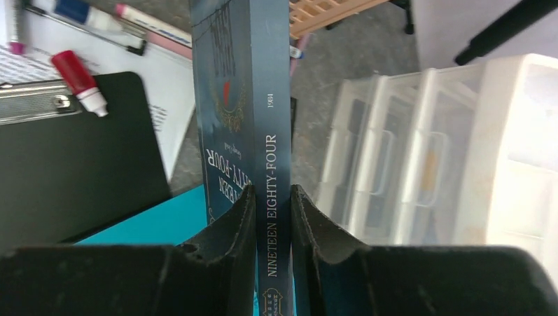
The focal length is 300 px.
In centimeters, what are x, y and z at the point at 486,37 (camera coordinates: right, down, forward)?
(27.6, -16.0, 39.7)

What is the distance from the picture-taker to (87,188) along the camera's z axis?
28.3cm

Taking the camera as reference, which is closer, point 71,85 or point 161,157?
point 71,85

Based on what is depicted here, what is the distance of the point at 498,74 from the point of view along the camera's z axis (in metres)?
0.28

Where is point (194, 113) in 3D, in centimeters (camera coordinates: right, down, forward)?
(-9.4, -4.9, 33.8)

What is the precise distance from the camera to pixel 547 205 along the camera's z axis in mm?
286

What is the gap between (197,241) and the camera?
0.261 ft

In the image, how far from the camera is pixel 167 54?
0.31m

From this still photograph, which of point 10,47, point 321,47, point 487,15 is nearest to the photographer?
point 10,47

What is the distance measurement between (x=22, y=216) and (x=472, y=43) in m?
0.56

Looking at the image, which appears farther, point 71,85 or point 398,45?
point 398,45

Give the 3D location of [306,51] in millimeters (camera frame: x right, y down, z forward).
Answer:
(38, -146, 414)

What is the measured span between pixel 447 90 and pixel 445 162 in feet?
0.27

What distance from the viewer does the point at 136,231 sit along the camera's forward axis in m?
0.30

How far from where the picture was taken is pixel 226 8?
0.14 meters

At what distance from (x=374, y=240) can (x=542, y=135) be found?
8.88 inches

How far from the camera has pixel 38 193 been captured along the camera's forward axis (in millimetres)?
263

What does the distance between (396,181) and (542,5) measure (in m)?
0.25

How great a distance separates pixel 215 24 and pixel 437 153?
0.27 metres

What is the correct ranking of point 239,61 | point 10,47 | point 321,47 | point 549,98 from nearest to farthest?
point 239,61
point 10,47
point 549,98
point 321,47

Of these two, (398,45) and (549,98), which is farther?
(398,45)

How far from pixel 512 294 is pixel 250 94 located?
0.349ft

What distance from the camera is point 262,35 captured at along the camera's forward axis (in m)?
0.12
